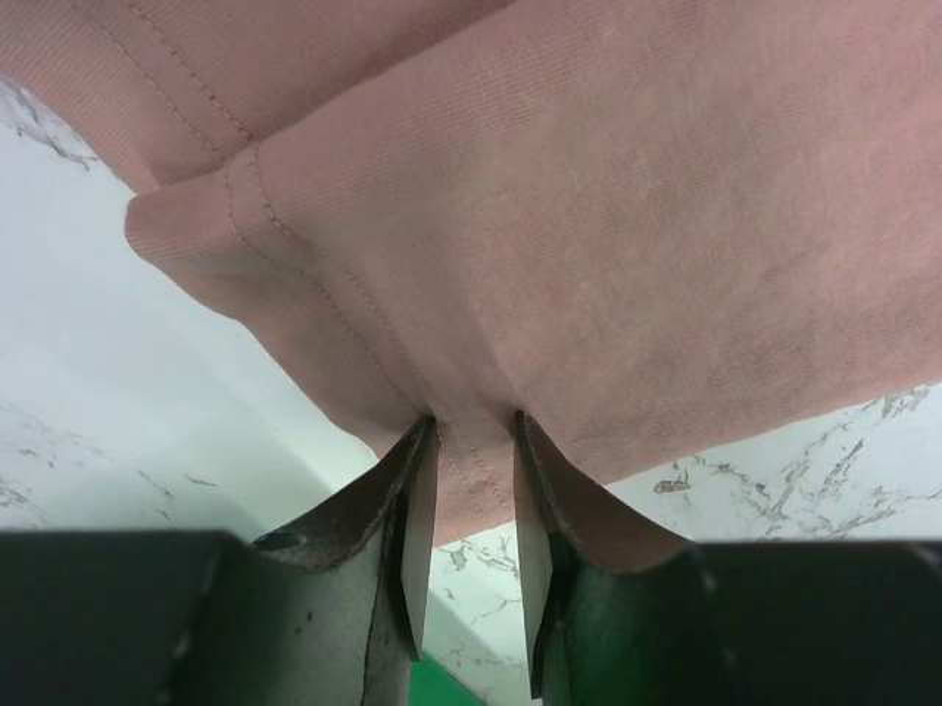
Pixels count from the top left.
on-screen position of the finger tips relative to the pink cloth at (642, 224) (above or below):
below
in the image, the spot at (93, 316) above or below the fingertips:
above
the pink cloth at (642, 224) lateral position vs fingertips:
3.4 cm right
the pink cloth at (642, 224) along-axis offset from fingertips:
1.3 cm
